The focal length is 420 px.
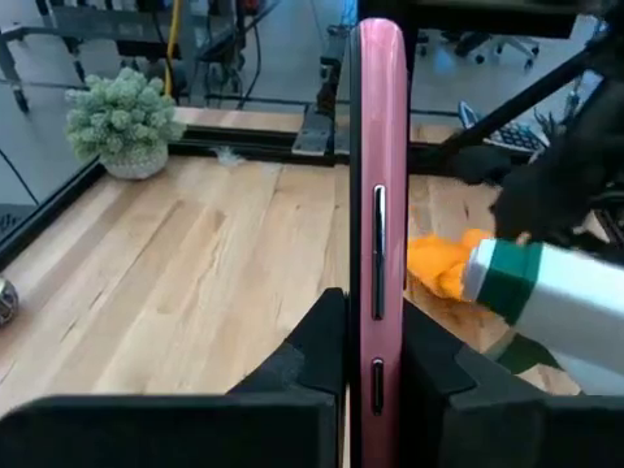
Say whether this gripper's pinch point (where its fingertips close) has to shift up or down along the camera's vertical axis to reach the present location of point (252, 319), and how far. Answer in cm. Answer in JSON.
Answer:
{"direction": "down", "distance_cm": 6.8}

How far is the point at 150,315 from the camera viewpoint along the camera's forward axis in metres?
0.44

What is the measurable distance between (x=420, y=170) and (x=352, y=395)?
62.3 cm

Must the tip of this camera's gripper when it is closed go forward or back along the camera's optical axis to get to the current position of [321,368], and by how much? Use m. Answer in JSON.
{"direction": "back", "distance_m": 0.043}

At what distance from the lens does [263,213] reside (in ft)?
1.92

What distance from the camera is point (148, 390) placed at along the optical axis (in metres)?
0.38

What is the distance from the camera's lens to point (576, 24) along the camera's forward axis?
30.48 inches

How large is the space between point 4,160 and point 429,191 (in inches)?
104.63

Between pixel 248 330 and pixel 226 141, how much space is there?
1.300ft

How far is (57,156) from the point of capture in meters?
2.48

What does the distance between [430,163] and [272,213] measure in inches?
10.56

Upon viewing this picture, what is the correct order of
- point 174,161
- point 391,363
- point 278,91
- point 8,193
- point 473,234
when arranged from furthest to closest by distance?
point 278,91, point 8,193, point 174,161, point 473,234, point 391,363

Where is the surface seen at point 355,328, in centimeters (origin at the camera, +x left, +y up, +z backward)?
(-0.8, -1.7, -7.8)

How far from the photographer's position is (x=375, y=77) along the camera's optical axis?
0.07 m

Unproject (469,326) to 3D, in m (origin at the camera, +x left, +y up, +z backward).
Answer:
(-0.164, -0.096, -0.429)

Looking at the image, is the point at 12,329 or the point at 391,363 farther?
the point at 12,329

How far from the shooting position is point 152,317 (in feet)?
1.45

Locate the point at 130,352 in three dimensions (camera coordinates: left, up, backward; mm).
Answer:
(174, -114, -408)

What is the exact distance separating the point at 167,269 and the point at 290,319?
167 mm

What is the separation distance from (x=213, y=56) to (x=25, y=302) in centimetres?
281.8

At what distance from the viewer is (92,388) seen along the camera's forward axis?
0.38 meters

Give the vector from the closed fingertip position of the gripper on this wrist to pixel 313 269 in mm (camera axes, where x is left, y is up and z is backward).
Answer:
(12, -22, -387)

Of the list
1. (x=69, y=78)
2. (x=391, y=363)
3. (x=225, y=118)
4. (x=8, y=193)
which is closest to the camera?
(x=391, y=363)

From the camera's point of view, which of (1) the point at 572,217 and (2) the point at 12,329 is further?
(2) the point at 12,329

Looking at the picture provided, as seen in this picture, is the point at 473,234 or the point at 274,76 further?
the point at 274,76

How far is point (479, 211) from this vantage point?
589 mm

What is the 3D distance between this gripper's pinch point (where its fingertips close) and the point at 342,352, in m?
0.03
